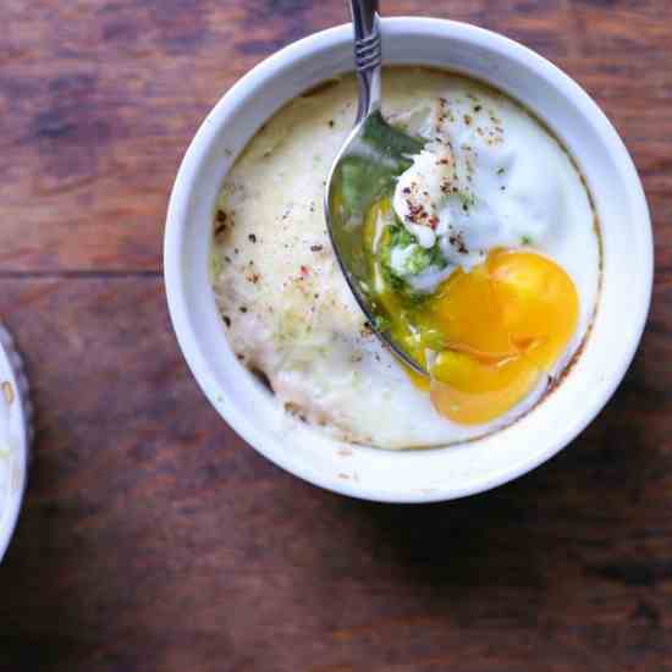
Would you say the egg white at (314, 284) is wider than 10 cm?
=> no
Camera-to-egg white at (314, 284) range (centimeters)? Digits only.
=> 29.1
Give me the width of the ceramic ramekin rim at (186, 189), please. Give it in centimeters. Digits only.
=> 9.6
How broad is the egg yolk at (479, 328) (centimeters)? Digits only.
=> 3.7
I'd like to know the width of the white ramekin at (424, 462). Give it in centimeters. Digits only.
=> 9.7
